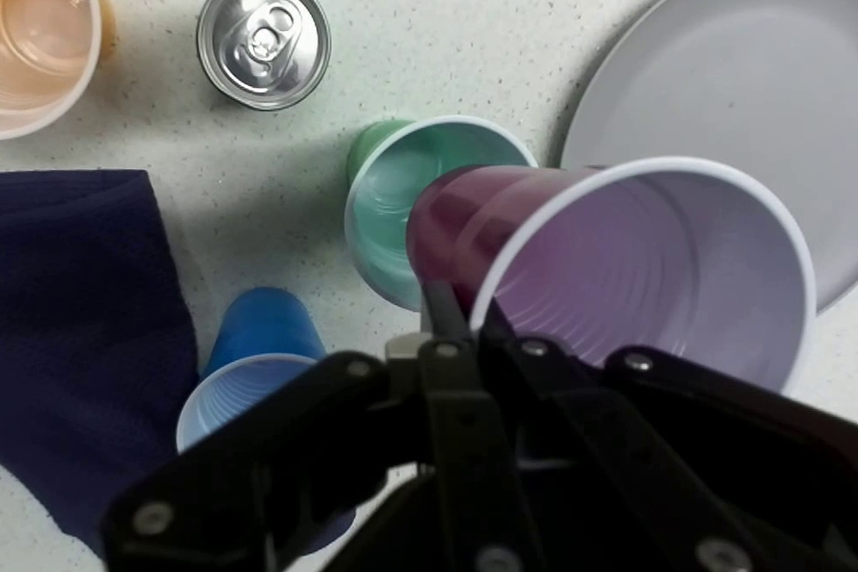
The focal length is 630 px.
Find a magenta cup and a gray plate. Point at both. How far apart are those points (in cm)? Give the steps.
Magenta cup: pixel (640, 252), depth ≈ 20.9 cm
Gray plate: pixel (739, 83), depth ≈ 39.5 cm
Gap across the image ≈ 18.5 cm
Depth gap = 39.5 − 20.9 = 18.6 cm
Straight-line distance = √(gap across the image² + depth gap²) = √(18.5² + 18.6²) = 26.2 cm
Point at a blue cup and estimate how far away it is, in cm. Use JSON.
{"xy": [264, 324], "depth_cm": 33.7}
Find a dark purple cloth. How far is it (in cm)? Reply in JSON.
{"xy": [23, 281], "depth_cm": 36.4}
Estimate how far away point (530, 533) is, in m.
0.073
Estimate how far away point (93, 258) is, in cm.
36.6
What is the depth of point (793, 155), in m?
0.416
